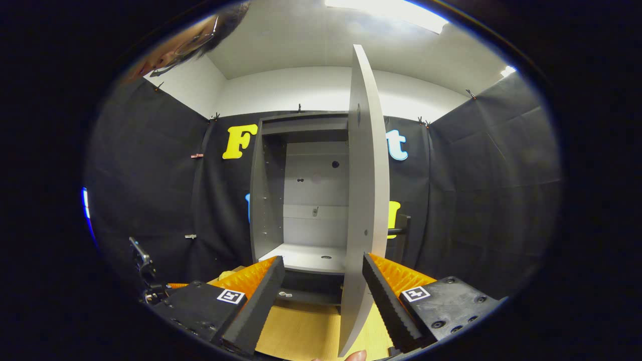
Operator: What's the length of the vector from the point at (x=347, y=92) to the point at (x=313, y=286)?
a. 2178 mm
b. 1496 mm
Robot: b.
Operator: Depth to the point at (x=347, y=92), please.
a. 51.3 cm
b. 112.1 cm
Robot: b.
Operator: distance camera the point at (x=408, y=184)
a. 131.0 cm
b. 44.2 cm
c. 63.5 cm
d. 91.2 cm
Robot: d.
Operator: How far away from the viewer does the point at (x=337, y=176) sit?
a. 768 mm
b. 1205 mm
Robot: a.
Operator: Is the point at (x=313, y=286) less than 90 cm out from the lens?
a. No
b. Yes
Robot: b.
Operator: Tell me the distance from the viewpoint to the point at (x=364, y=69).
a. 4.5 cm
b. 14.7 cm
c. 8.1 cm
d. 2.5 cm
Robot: b.
